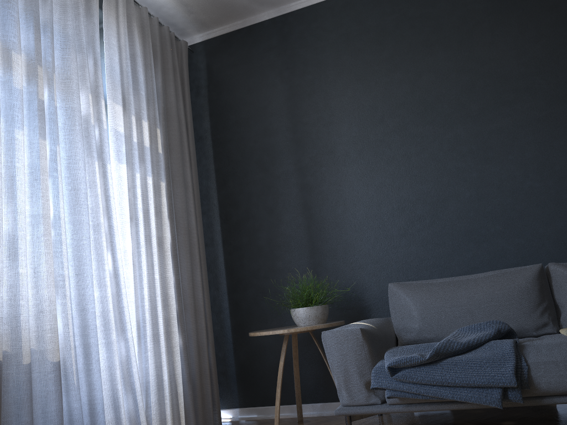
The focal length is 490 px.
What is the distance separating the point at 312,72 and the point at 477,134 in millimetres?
1258

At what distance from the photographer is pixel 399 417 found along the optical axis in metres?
2.96

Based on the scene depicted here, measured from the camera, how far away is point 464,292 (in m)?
2.74

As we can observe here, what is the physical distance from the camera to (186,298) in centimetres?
309

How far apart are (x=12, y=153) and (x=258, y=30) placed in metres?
2.38

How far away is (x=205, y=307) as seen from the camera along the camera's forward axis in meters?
3.27

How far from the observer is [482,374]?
208 cm

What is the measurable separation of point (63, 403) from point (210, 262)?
1766 mm

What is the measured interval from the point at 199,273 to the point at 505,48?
8.12 ft

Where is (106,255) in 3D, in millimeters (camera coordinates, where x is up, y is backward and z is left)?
(-171, -2363, 852)

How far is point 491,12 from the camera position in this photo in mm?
3249

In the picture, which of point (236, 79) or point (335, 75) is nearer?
point (335, 75)

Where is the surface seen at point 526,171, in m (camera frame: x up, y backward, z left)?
(0.30, -3.05, -1.51)

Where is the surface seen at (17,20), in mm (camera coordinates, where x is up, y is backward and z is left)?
(879, -2154, 1165)

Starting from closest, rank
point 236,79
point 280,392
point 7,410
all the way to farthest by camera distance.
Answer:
point 7,410, point 280,392, point 236,79

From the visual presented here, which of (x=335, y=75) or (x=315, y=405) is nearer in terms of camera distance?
(x=315, y=405)

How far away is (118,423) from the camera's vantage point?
225cm

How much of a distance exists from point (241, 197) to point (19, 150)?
184cm

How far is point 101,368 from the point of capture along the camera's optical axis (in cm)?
226

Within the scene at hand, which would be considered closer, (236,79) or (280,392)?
(280,392)

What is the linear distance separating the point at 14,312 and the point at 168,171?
4.66 ft

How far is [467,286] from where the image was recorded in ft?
9.06

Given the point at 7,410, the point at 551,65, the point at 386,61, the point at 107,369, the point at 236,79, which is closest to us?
the point at 7,410
